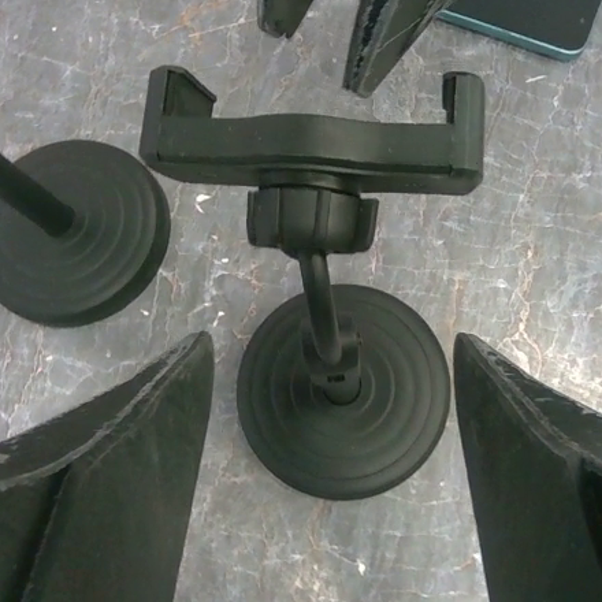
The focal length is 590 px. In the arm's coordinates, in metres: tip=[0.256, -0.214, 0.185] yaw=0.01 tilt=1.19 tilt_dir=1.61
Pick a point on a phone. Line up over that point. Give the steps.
Phone: pixel (528, 10)
Spot straight below the gripper: (364, 407)
Gap right in the image: about 0.109 m
Gap up in the image: about 0.244 m
Image right, in the arm's axes = (cos(yaw), sin(yaw)) = (cos(0.01), sin(0.01)) = (1.000, 0.010)
Image up, in the arm's axes = (-sin(yaw), cos(yaw)) = (-0.010, 1.000)
Move = gap right * image right + gap up * image up = 0.109 * (1.000, 0.010) + 0.244 * (-0.010, 1.000) = (0.107, 0.245) m
New position = tip + move = (0.256, -0.214) + (0.107, 0.245) = (0.363, 0.031) m
Length of the move = sqrt(0.107^2 + 0.245^2) = 0.267 m
Lined up before moving (within 0.02 m)? 0.267 >= 0.02, so no
